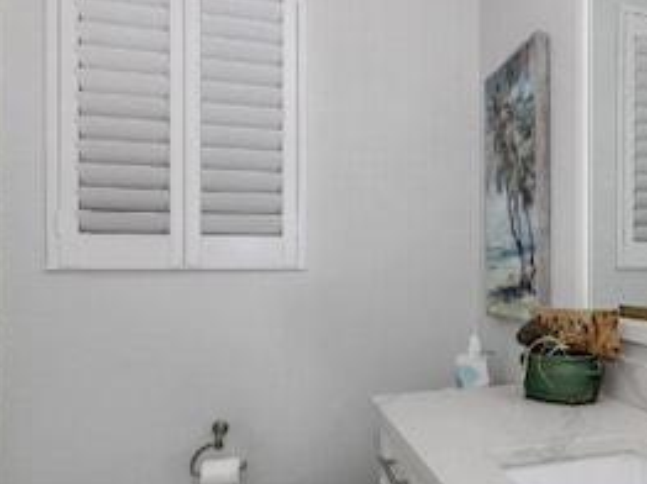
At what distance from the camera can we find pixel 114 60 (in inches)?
80.1

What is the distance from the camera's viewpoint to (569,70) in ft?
5.00

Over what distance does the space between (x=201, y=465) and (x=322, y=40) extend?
1.44 metres

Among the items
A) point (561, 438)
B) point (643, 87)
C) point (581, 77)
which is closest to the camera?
point (561, 438)

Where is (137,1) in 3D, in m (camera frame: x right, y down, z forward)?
(-0.52, -0.70, 2.07)

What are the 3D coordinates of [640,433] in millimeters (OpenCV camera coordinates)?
(598, 358, 996)

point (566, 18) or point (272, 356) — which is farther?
point (272, 356)

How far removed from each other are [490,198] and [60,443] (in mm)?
1558

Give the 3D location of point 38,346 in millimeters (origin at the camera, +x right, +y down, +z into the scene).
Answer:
(-817, 336, 1941)

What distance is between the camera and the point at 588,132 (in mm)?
1430

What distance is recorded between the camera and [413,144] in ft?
7.13

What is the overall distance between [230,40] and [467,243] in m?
1.02

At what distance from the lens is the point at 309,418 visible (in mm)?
2025

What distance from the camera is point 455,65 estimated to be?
7.30 ft

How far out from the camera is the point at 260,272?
2.05 meters

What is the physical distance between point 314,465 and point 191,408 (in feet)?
1.48

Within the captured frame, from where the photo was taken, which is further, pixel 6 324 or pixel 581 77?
pixel 6 324

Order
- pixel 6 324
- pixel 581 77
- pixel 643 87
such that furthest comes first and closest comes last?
pixel 6 324, pixel 581 77, pixel 643 87

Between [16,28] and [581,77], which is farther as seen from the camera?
[16,28]

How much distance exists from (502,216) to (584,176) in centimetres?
47

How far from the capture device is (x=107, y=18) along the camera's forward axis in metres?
2.05

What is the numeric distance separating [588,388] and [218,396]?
121 cm

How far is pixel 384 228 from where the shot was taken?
2.12 m
